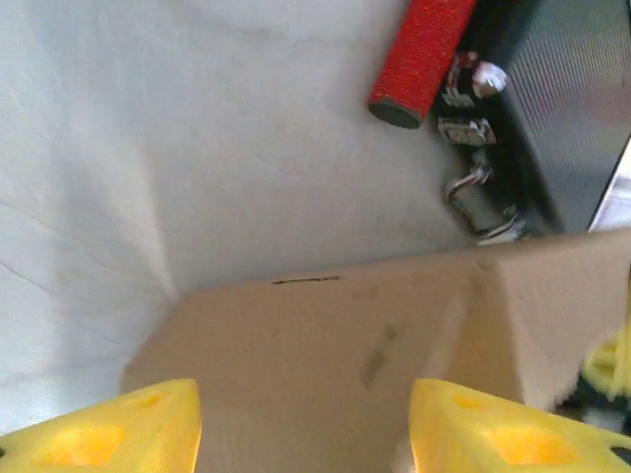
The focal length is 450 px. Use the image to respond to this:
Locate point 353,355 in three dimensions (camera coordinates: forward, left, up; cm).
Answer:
(13.8, -1.2, -3.7)

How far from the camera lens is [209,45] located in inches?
8.65

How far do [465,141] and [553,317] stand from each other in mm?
222

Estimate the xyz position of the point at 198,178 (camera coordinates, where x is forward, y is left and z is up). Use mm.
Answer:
(233, 62, 31)

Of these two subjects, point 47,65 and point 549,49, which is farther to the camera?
point 549,49

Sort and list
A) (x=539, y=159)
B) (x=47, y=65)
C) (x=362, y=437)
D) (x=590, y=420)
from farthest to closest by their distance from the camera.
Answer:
1. (x=539, y=159)
2. (x=590, y=420)
3. (x=47, y=65)
4. (x=362, y=437)

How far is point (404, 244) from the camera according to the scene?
1.230 ft

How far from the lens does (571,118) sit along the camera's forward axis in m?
0.375

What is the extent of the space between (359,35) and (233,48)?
9.4 cm

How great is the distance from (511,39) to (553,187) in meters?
0.153

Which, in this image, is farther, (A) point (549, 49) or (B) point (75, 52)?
(A) point (549, 49)

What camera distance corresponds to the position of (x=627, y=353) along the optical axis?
0.224 metres

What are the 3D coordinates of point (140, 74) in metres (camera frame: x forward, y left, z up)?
(0.201, 0.080, 0.074)

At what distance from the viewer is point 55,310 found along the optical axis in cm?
20.1

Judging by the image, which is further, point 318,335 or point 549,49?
point 549,49

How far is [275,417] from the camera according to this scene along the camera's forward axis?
14.2 centimetres

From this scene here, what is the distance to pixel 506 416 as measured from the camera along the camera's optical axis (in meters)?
0.073

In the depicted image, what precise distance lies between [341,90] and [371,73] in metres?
0.030

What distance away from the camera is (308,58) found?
0.859 ft

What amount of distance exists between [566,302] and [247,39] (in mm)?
193

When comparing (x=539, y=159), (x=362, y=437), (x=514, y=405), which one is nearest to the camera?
(x=514, y=405)

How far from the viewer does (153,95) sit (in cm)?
20.7

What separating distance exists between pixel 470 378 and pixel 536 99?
0.891ft
